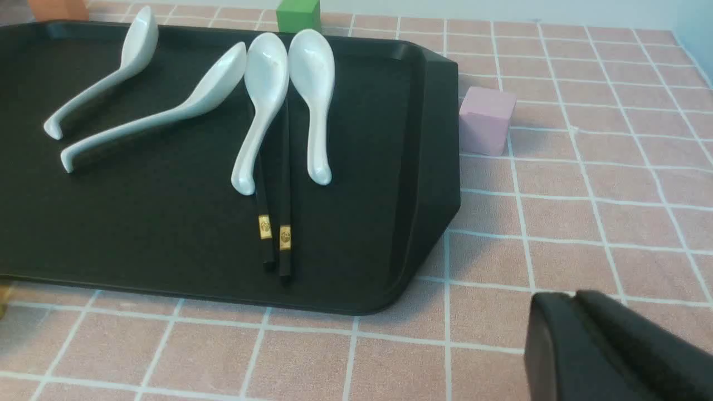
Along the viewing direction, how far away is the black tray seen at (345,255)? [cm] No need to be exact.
30 cm
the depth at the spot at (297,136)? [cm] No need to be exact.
39 cm
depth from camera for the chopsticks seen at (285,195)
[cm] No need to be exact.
34 cm
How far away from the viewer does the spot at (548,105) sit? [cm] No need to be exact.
42 cm
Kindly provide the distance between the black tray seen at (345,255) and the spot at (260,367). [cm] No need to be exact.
8 cm
